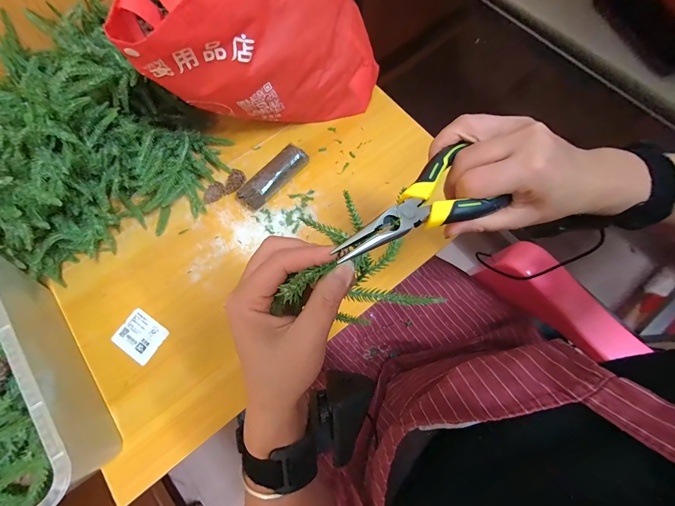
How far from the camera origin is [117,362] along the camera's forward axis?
1.241 feet

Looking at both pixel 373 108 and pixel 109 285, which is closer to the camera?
pixel 109 285

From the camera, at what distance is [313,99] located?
0.443 meters

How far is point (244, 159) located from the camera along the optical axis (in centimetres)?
46.7

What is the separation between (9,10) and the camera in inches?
16.71

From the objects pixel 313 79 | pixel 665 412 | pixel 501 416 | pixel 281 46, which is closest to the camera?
pixel 665 412

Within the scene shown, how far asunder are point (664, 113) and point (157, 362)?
2.467 ft

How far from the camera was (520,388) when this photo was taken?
0.233 m

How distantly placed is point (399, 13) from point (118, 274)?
77.5 cm

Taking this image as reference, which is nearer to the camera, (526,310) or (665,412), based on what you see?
(665,412)

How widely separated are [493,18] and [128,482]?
2.721 ft

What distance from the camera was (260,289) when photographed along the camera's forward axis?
7.00 inches

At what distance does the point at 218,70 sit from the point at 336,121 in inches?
7.74

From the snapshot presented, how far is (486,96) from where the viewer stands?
0.667m

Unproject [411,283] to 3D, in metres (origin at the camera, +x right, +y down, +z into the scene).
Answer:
(0.113, 0.047, 0.466)

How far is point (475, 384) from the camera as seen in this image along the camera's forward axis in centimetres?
25.7

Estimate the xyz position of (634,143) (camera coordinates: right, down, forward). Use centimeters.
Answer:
(46.2, -17.0, 47.5)

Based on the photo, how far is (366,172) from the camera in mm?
456

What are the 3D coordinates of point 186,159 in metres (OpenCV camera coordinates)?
(-0.213, -0.131, 0.430)

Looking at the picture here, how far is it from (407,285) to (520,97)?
0.451 meters

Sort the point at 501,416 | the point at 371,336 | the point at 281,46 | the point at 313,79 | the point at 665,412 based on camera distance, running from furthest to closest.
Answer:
the point at 371,336, the point at 313,79, the point at 281,46, the point at 501,416, the point at 665,412

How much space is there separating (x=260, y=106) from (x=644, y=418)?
1.517 ft

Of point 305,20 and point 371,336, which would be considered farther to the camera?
point 371,336
